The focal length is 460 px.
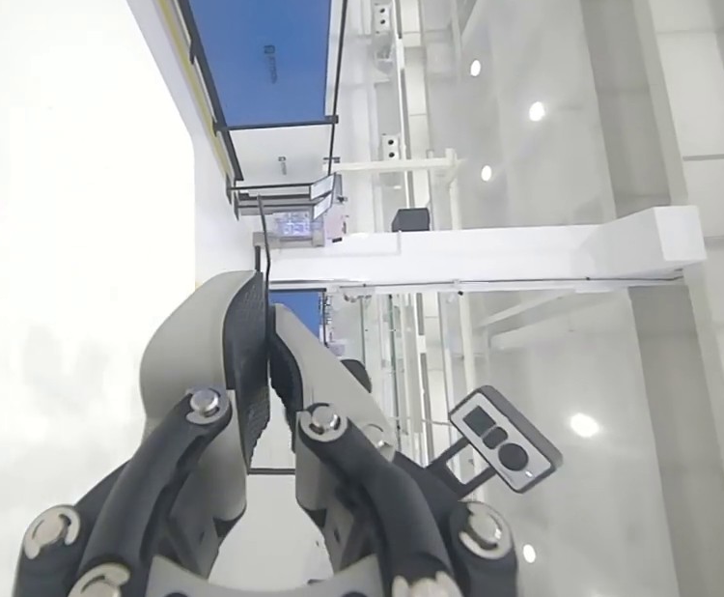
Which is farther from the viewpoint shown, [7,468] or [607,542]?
[607,542]

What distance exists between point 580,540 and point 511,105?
4349 millimetres

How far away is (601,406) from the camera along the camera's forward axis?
4.03 meters

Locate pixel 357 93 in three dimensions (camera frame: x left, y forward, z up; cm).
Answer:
(8.4, 581.0, 267.8)

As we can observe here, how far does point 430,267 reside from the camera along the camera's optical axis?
418.3 cm

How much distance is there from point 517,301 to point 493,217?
1037 millimetres

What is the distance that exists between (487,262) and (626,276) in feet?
3.26

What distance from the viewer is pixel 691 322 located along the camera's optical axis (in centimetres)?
379.3

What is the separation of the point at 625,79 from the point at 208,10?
3660mm

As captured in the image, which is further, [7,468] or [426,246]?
[426,246]

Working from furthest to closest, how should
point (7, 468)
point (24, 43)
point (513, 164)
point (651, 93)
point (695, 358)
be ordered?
point (513, 164)
point (651, 93)
point (695, 358)
point (24, 43)
point (7, 468)

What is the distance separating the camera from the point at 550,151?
474.4 cm

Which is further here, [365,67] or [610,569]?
[365,67]

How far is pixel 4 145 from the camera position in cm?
24.1

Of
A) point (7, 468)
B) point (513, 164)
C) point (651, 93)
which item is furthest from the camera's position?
point (513, 164)

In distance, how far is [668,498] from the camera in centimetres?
358.0

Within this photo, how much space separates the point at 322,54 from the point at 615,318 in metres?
3.11

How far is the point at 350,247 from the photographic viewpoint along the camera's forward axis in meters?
4.25

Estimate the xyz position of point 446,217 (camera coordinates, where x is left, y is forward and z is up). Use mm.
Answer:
(-1058, 6084, 1056)

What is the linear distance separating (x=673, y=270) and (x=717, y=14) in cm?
206.1

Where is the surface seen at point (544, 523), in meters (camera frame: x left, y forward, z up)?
(-1.656, 4.478, -2.104)

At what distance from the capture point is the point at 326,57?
9.048 ft

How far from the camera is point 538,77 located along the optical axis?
4939mm
